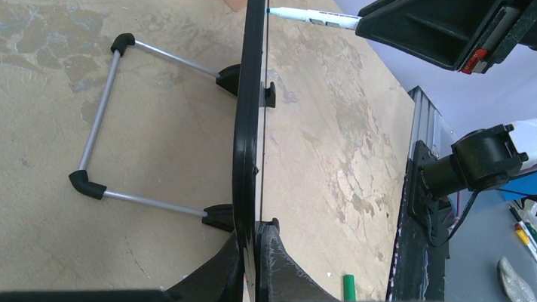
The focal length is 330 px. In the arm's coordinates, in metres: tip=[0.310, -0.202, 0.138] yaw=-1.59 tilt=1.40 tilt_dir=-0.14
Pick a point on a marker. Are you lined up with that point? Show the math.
Marker: pixel (320, 17)
Where the gripper would land if lowered straight down: (160, 282)
Offset right in the picture ≈ 0.042 m
Offset up in the picture ≈ 0.181 m
Picture right, in the arm's axes = (cos(yaw), sin(yaw)) = (cos(-1.59), sin(-1.59)) = (-0.019, -1.000)
Picture up, in the arm's axes = (-sin(yaw), cos(yaw)) = (1.000, -0.019)
Move = offset right · picture right + offset up · picture up = 0.042 · (-0.019, -1.000) + 0.181 · (1.000, -0.019) = (0.180, -0.045) m
New position = tip + move = (0.310, -0.202) + (0.180, -0.045) = (0.490, -0.247) m
Length of the move = √(0.180² + (-0.045)²) = 0.186 m
Lined up (within 0.02 m)? 0.186 ≥ 0.02, so no
